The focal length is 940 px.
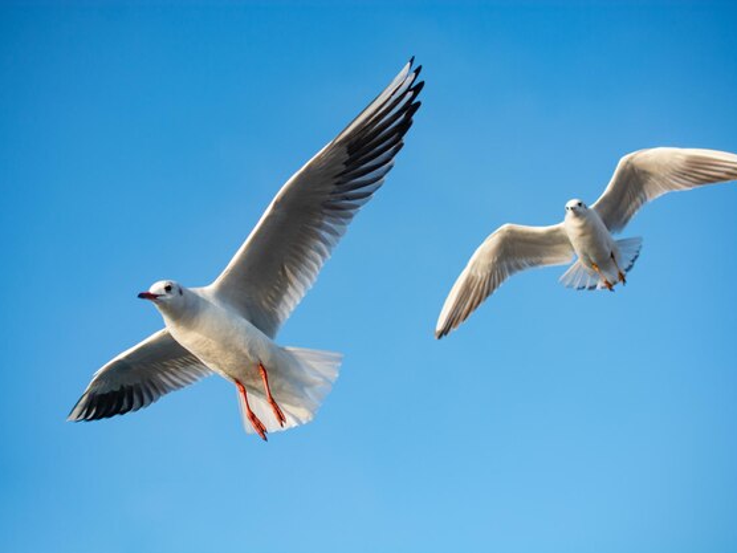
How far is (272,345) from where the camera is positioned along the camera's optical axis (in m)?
6.27

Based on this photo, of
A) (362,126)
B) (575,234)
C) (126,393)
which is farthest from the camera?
(575,234)

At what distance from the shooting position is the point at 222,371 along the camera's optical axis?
646 cm

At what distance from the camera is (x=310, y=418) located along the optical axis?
6.49m

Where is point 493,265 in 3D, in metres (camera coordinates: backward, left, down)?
(-10.21, -1.36, -0.12)

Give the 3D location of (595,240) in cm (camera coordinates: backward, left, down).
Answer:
(-946, -229, -36)

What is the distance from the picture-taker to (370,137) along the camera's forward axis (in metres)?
5.96

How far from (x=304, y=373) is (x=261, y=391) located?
1.30 feet

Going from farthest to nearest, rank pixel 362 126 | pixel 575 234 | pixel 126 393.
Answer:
pixel 575 234, pixel 126 393, pixel 362 126

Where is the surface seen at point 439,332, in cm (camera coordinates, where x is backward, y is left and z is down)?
(-968, -73, 57)

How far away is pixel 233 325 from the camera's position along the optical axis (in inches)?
242

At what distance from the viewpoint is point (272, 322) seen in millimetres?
6696

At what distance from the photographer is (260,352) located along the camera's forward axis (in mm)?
6204

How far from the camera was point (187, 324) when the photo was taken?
6.15 meters

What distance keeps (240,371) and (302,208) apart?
1.19m

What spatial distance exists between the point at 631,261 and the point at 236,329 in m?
5.29

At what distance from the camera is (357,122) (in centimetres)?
591

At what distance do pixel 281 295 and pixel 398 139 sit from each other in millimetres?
1467

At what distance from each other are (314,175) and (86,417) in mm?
3035

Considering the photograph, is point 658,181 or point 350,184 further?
point 658,181

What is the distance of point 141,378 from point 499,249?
4.28 meters

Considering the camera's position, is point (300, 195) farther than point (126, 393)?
No
